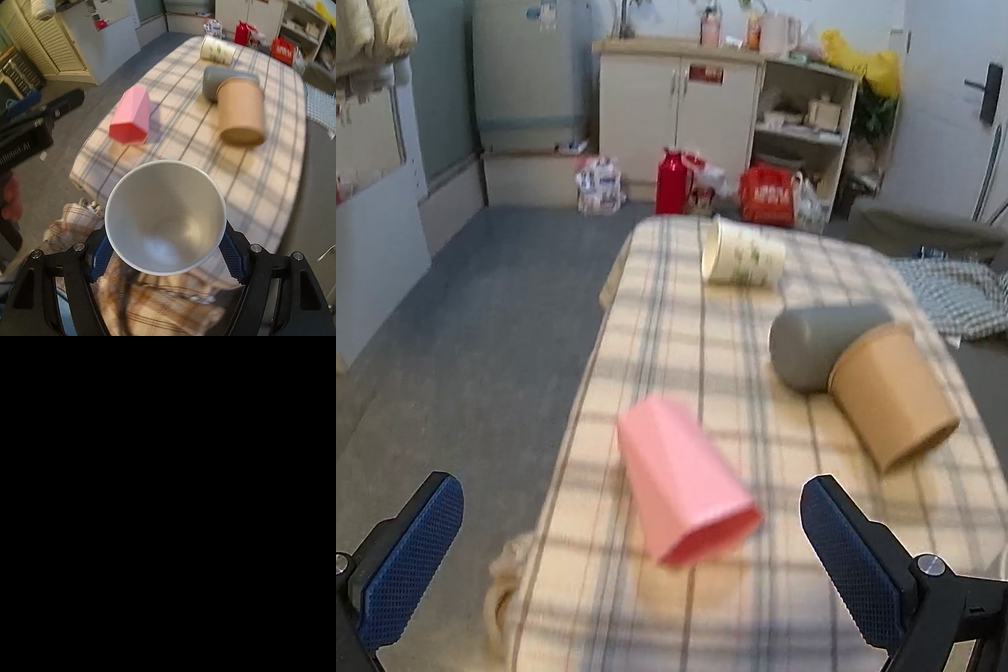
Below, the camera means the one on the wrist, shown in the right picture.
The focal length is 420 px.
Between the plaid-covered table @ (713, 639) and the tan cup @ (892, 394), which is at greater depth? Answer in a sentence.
It would be the tan cup.
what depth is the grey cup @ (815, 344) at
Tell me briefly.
Looks like 296 millimetres.
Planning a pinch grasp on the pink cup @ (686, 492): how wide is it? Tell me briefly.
About 57 millimetres, judging by the image.
